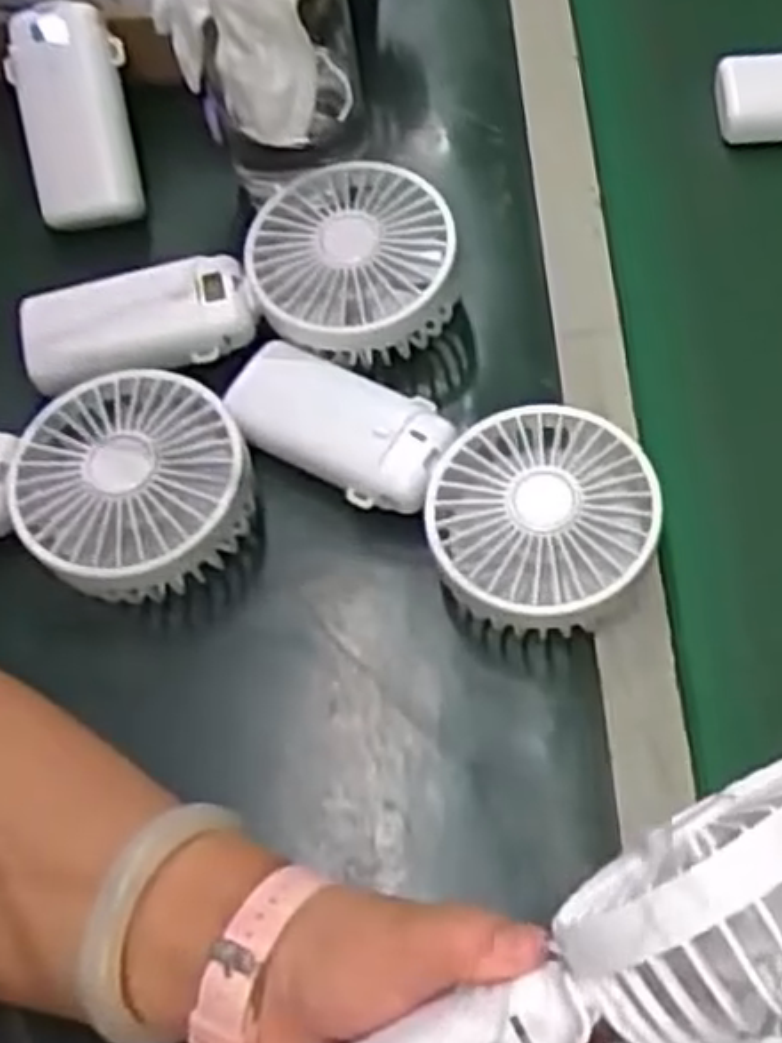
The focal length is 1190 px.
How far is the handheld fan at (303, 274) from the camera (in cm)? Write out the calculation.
Edges: (22, 302), (455, 260)
True size ≈ 18.5 cm
Size in the image = √((455 - 22)² + (302 - 260)²) = 435 px
Depth = focal length · true size / size in the image = 1190 · 18.5 / 435 = 50.6 cm
